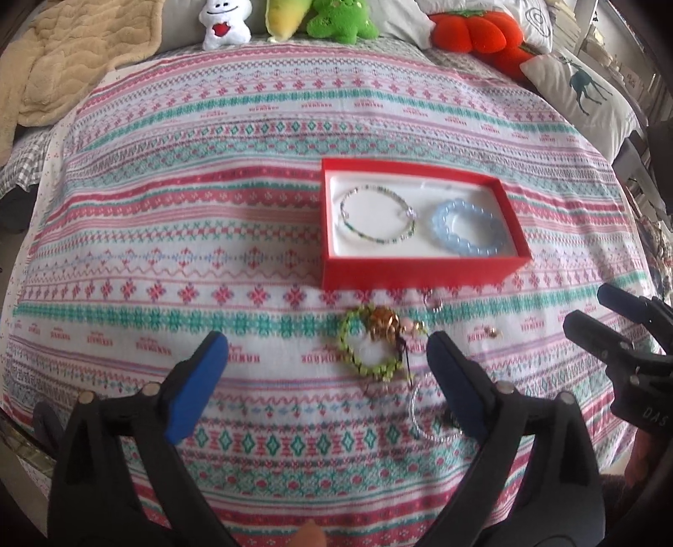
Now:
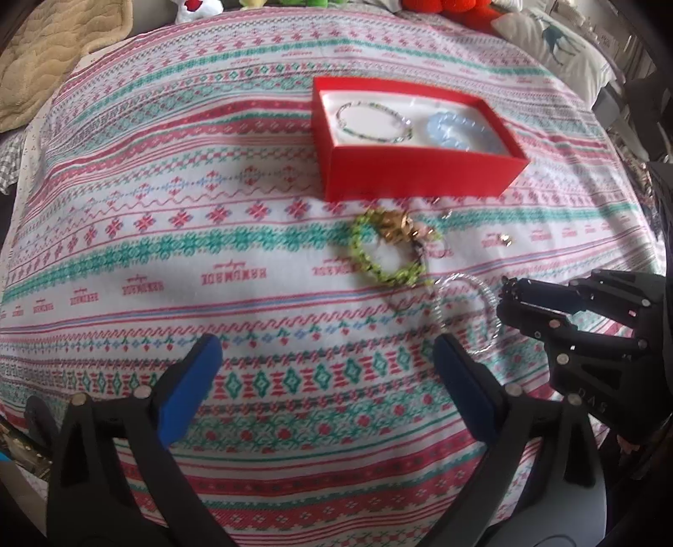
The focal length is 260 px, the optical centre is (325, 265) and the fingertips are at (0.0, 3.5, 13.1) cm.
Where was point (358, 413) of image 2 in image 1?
[322, 477]
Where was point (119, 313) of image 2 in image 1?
[131, 363]
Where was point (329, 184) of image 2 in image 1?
[324, 280]
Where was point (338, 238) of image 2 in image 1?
[328, 329]
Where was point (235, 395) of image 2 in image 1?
[226, 448]
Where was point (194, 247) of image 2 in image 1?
[199, 326]
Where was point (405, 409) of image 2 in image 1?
[363, 479]
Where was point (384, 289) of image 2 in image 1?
[363, 379]
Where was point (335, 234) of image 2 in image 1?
[325, 325]
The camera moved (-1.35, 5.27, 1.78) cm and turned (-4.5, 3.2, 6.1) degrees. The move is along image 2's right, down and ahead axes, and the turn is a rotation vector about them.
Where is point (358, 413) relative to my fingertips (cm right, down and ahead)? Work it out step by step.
Match in image 1: (322, 477)
Lens distortion: too large to triangulate
Estimated depth ≈ 13.0 cm
Right of the camera ≈ 1.9 cm
Down from the camera ≈ 8.4 cm
From the fingertips = (right, down, depth) - fingertips = (1.9, 8.4, 13.0) - (0.0, 3.5, 13.1) = (1.9, 4.9, -0.1) cm
Is that point where the fingertips would close? no
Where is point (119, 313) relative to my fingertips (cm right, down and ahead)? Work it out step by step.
Match in image 1: (131, 363)
Lens distortion: too large to triangulate
Estimated depth ≈ 14.1 cm
Right of the camera ≈ -14.9 cm
Down from the camera ≈ 3.5 cm
From the fingertips = (right, down, depth) - fingertips = (-14.9, 3.5, 14.1) - (0.0, 3.5, 13.1) = (-14.9, 0.0, 1.0) cm
Is that point where the fingertips would close? no
